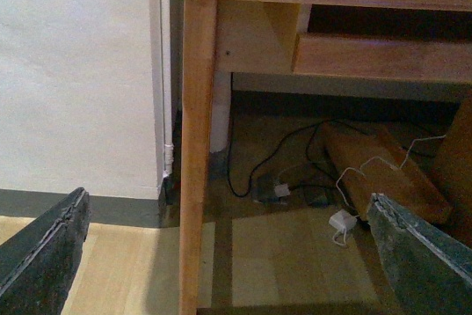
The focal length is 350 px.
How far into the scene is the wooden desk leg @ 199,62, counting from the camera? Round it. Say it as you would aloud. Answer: forty-four centimetres
